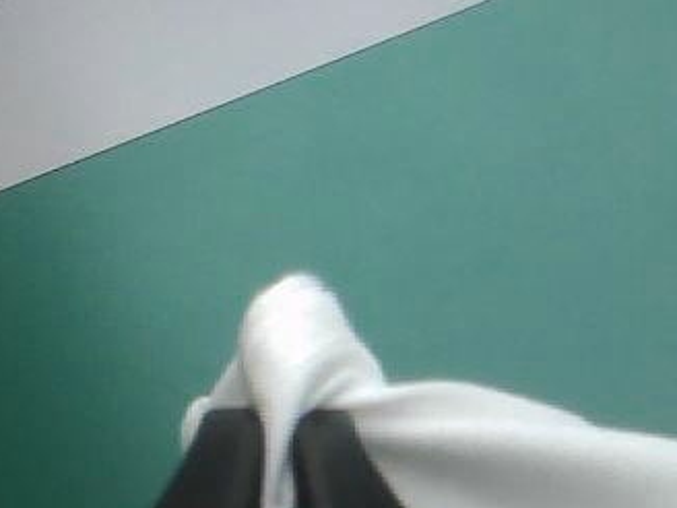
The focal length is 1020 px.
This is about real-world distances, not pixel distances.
The direct distance between pixel (34,440) and pixel (89,67) works out to 164.4 centimeters.
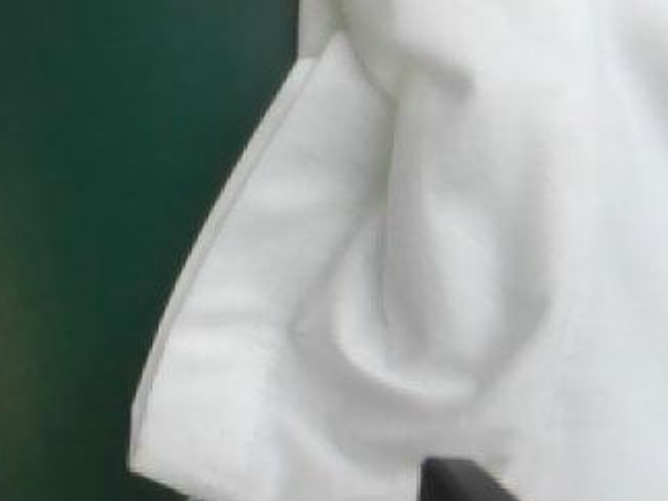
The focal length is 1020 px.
The direct distance between pixel (141,337) and pixel (291,130) works out to 5.3 centimeters.
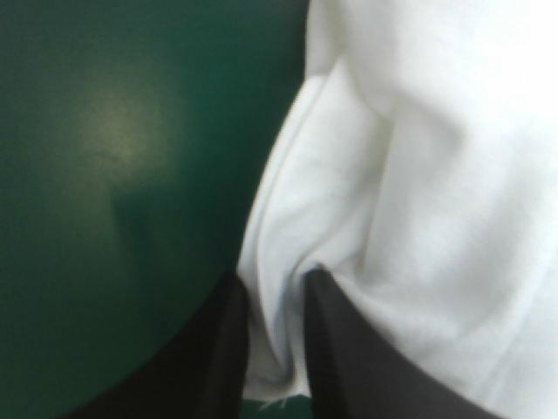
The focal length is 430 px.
The direct distance between pixel (36,184) and pixel (515,234) works out to 11.9 centimeters.
